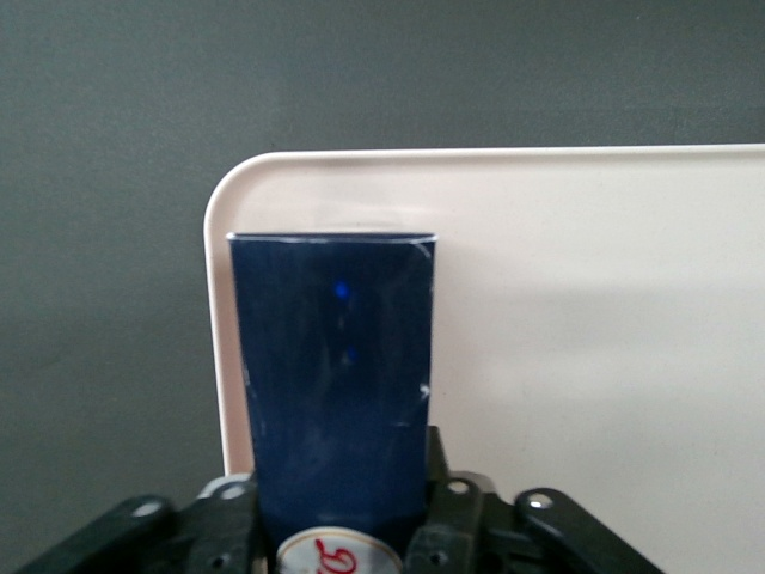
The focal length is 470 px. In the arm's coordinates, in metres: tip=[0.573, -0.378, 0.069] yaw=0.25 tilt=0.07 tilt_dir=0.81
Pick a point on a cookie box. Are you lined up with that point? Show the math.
Cookie box: pixel (335, 383)
Spot straight below the gripper: (351, 441)
Error right in the picture ≈ -0.002 m
Error up in the picture ≈ 0.042 m
Picture right, in the arm's axes = (cos(yaw), sin(yaw)) = (cos(0.25), sin(0.25)) = (0.969, 0.247)
Picture up, in the arm's axes = (-sin(yaw), cos(yaw)) = (-0.247, 0.969)
Move = error right * picture right + error up * picture up = -0.002 * (0.969, 0.247) + 0.042 * (-0.247, 0.969) = (-0.012, 0.040) m
New position = tip + move = (0.573, -0.378) + (-0.012, 0.040) = (0.561, -0.338) m
Length of the move = sqrt((-0.012)^2 + 0.040^2) = 0.042 m
Lined up (within 0.02 m)? 0.042 >= 0.02, so no
